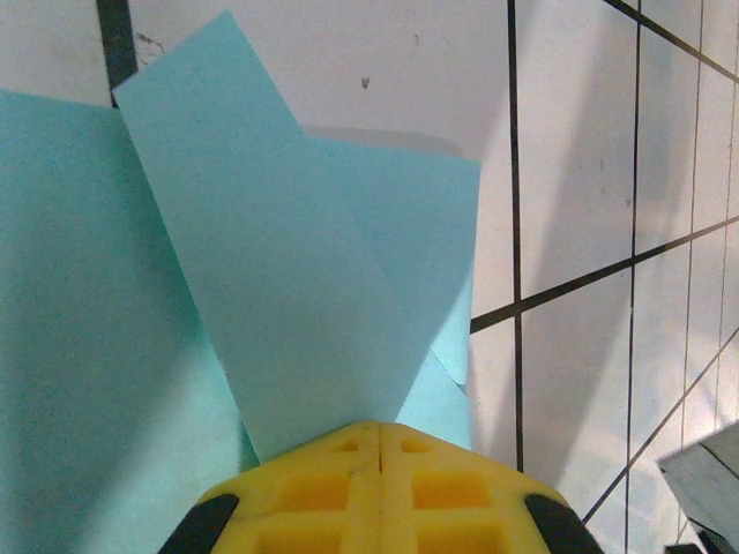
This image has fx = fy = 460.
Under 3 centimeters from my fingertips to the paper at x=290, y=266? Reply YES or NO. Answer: NO
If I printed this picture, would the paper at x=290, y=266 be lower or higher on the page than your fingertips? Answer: higher
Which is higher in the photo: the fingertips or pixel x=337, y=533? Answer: the fingertips
